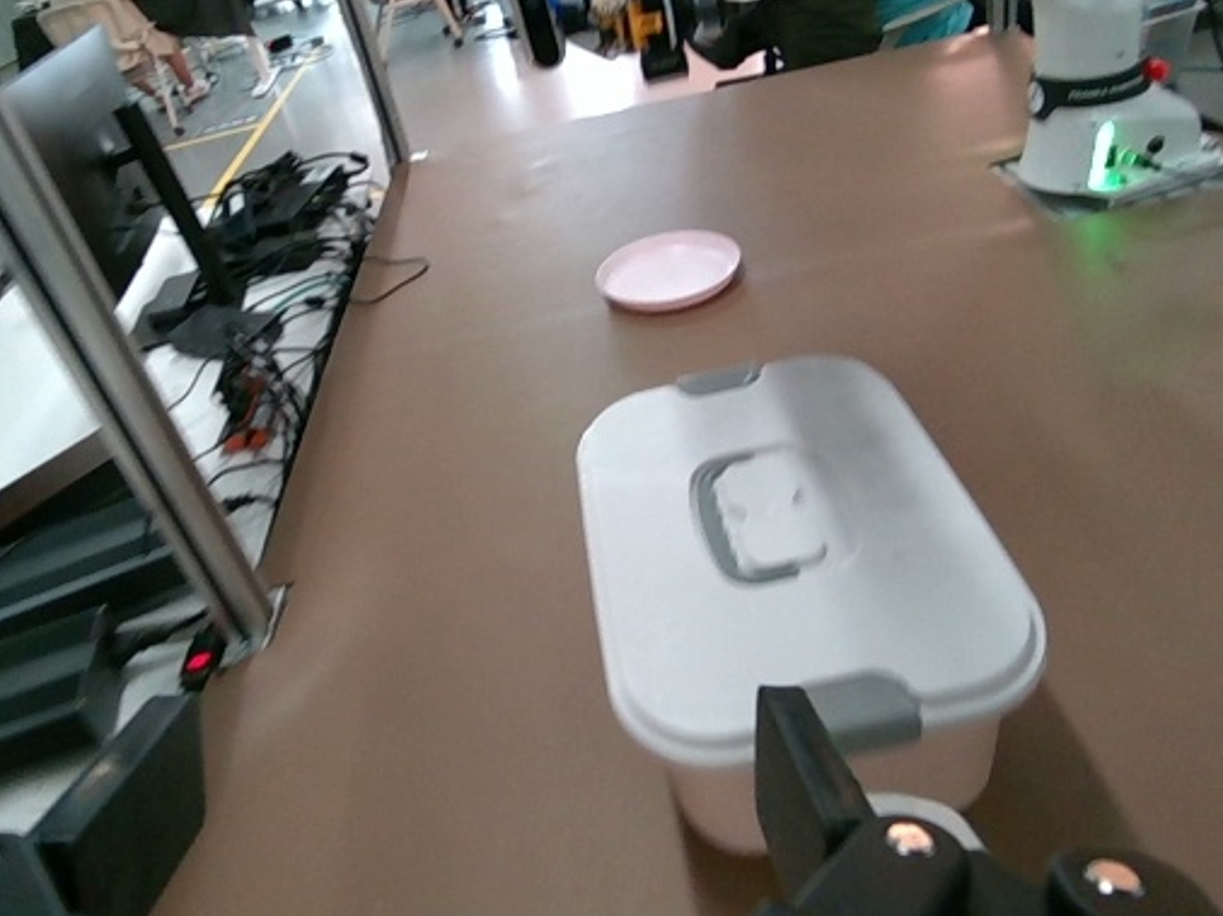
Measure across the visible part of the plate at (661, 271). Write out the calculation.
Real size ≈ 18.4 cm
Edges: (599, 285), (741, 257)
Size in pixels = √((741 - 599)² + (285 - 257)²) = 145 px
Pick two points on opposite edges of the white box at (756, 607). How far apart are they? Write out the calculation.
Real size ≈ 23.3 cm
Edges: (603, 641), (1004, 553)
Size in pixels = √((1004 - 603)² + (641 - 553)²) = 411 px
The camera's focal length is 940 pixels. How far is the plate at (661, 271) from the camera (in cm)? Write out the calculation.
Distance from the camera = focal length · real size / size in pixels = 940 · 18.4 / 145 = 119.3 cm
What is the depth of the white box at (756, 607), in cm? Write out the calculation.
Distance from the camera = focal length · real size / size in pixels = 940 · 23.3 / 411 = 53.3 cm
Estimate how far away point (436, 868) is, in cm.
61.5
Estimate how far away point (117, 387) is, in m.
0.67
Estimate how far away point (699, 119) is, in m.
1.71
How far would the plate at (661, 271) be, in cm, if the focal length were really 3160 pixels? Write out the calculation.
Distance from the camera = focal length · real size / size in pixels = 3160 · 18.4 / 145 = 401.0 cm
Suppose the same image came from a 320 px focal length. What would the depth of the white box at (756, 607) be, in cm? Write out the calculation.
Distance from the camera = focal length · real size / size in pixels = 320 · 23.3 / 411 = 18.1 cm
